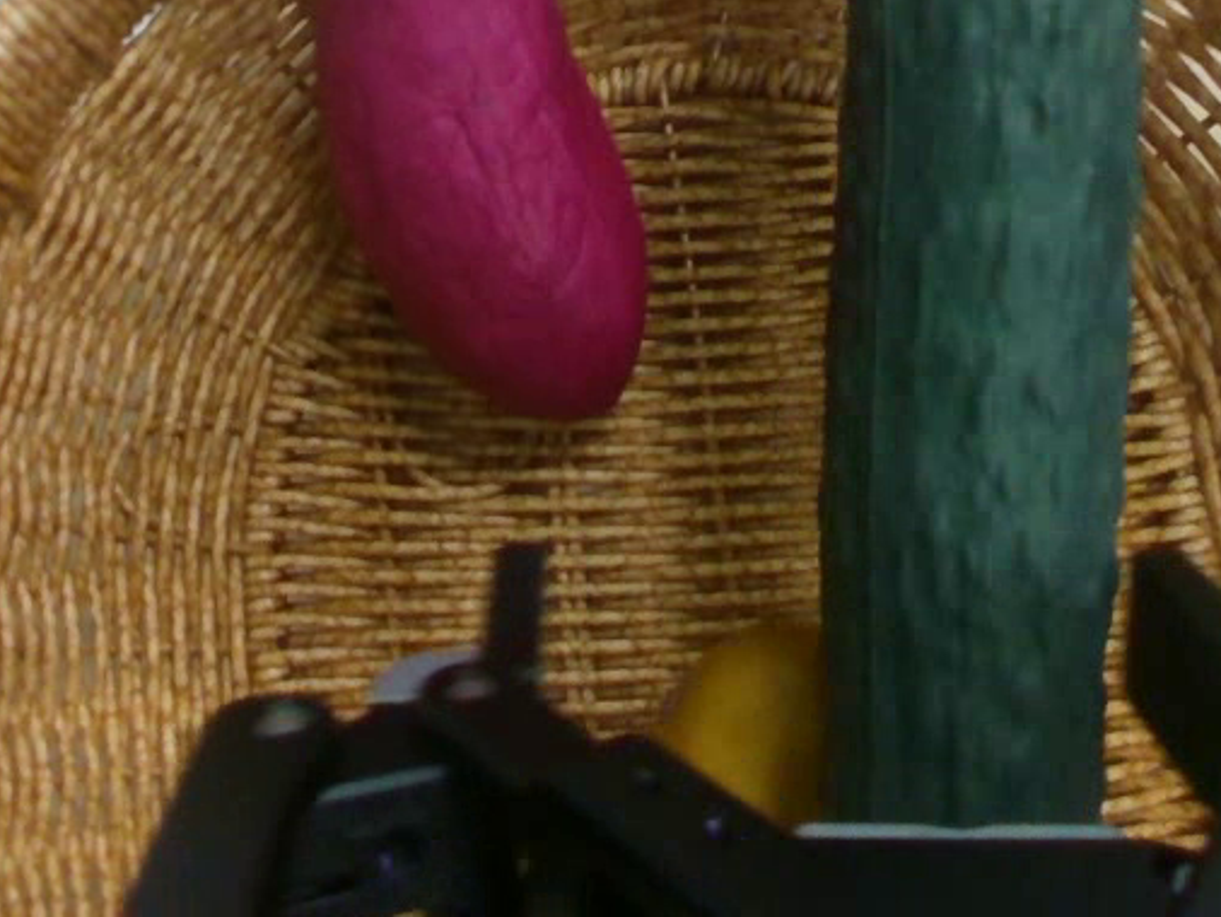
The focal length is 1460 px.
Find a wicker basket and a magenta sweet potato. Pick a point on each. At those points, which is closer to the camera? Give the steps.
Wicker basket: pixel (143, 464), depth ≈ 24.9 cm
Magenta sweet potato: pixel (486, 194), depth ≈ 21.4 cm
Compare the depths: 21.4 < 24.9
Closer: magenta sweet potato
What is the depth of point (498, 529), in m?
0.270
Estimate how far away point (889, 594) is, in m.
0.173
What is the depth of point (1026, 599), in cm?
16.6
